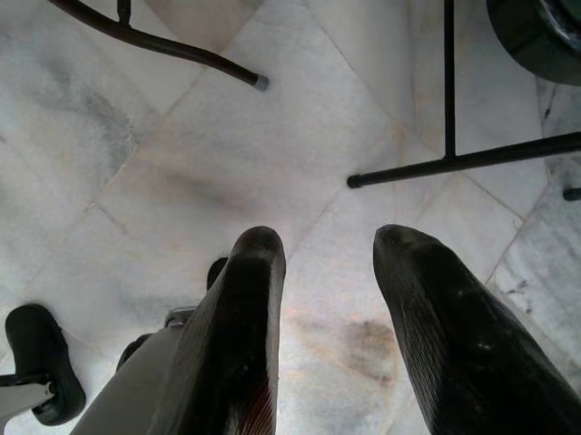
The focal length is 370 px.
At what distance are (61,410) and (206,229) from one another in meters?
0.36

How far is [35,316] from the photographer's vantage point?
58.9 cm

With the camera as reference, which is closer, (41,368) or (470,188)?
(41,368)

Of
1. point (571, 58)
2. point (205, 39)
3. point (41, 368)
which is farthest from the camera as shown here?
point (205, 39)

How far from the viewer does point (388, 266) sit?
90 mm

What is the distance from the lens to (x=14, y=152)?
0.62 m

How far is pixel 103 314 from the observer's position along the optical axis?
60.7 cm

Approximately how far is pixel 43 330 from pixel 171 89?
1.485ft

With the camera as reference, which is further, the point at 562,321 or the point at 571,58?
the point at 562,321

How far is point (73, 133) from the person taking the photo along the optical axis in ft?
2.06

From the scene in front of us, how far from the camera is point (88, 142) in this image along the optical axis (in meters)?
0.63

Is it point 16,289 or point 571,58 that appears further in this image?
point 16,289

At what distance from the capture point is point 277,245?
8.8 cm

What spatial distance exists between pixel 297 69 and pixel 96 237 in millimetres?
460

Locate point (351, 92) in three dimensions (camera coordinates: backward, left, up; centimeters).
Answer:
(-67.1, -11.5, 22.1)

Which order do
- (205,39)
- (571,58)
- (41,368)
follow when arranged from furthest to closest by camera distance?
(205,39), (41,368), (571,58)

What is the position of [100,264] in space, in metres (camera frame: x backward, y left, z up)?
(-0.614, 0.319, -0.087)

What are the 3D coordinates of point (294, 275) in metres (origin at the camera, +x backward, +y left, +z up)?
(-0.638, -0.009, -0.109)

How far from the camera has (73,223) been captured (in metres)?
0.62

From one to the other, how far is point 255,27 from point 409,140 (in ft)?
1.15

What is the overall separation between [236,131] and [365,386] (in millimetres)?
503

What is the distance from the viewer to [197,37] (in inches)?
25.74

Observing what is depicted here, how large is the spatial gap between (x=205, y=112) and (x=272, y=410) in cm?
63.1
